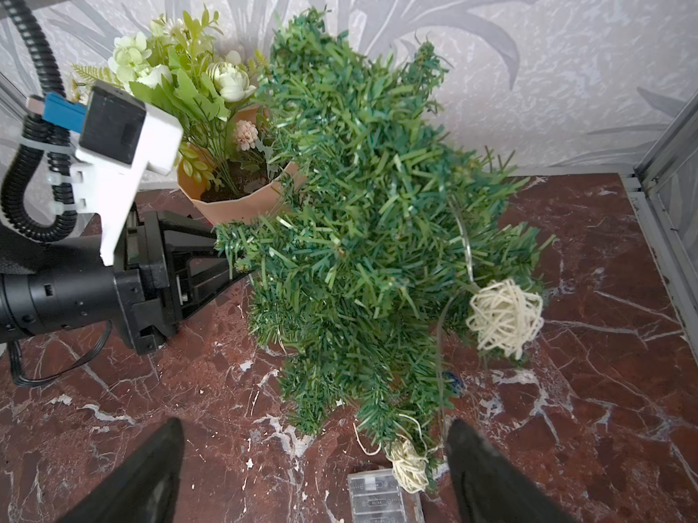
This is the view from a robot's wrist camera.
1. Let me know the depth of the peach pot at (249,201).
37.6 cm
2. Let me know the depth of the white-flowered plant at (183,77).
30.8 cm
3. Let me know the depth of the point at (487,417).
38.5 cm
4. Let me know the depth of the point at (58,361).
48.7 cm
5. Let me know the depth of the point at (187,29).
31.6 cm
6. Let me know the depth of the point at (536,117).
52.1 cm
